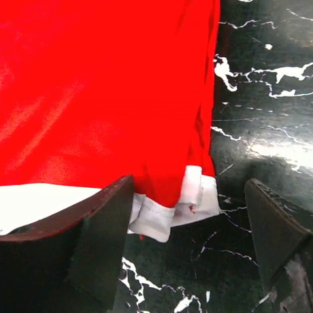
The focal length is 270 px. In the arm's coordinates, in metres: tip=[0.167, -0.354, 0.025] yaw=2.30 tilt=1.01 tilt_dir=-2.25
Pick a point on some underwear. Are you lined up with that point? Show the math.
Underwear: pixel (91, 88)
Spot straight below the gripper: (190, 186)
Gap right in the image: about -0.060 m
Gap up in the image: about 0.058 m
Image right, in the arm's axes = (cos(yaw), sin(yaw)) = (cos(2.30), sin(2.30)) = (-0.666, 0.746)
Image up, in the arm's axes = (-sin(yaw), cos(yaw)) = (-0.746, -0.666)
Move = gap right * image right + gap up * image up = -0.060 * (-0.666, 0.746) + 0.058 * (-0.746, -0.666) = (-0.003, -0.083) m
Target = tip + move = (0.167, -0.354) + (-0.003, -0.083) = (0.164, -0.437) m
Distance to move = sqrt((-0.003)^2 + (-0.083)^2) = 0.083 m
Lined up (within 0.02 m)? 0.083 >= 0.02, so no
